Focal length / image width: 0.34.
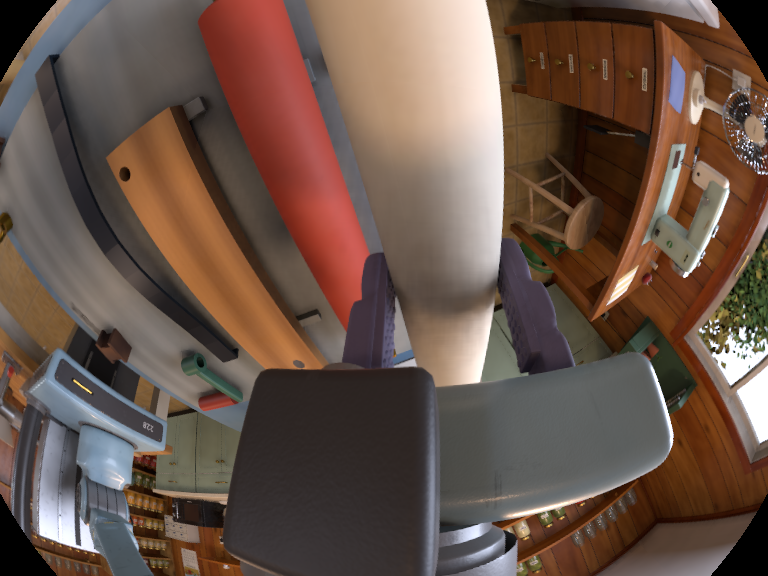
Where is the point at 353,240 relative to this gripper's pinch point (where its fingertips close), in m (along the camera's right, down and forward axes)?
(-0.024, -0.018, 0.041)

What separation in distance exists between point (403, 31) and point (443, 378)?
0.144 meters

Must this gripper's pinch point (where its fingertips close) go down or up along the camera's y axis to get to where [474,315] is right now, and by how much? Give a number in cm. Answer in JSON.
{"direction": "down", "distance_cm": 2.1}

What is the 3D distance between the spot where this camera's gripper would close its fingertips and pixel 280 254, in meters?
0.115

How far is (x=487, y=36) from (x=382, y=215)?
0.056 metres

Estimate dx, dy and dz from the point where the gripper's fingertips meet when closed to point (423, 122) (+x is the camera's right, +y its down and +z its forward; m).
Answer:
(0.003, -0.023, -0.072)

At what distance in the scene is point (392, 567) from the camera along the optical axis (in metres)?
0.018

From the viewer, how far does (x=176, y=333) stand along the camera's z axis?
0.212 m

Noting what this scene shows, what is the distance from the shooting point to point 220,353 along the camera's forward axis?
0.231m

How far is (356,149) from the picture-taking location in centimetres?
6.1

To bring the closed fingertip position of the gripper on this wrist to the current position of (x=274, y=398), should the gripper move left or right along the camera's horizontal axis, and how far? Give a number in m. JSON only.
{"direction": "left", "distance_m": 0.022}

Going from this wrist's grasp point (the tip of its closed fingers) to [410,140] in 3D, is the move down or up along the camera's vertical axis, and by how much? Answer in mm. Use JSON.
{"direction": "up", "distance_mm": 21}

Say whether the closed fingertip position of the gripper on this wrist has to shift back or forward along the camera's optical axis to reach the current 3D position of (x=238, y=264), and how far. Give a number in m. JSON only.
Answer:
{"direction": "forward", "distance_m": 0.041}

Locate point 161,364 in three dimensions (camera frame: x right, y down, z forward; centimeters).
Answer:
(-27.7, 9.5, 23.4)

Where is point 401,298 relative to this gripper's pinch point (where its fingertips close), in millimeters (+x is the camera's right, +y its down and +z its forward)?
(2, 15, -17)

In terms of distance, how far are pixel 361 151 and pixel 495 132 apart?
0.110ft

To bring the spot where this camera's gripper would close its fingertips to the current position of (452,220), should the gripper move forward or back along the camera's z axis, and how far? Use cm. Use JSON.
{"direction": "back", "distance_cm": 5.5}

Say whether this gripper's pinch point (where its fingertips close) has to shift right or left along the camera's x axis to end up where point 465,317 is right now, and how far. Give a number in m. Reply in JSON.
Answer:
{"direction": "right", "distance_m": 0.025}

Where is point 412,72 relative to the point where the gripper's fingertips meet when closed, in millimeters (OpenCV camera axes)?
(1, -31, -80)

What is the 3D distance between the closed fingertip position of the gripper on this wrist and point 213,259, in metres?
0.124
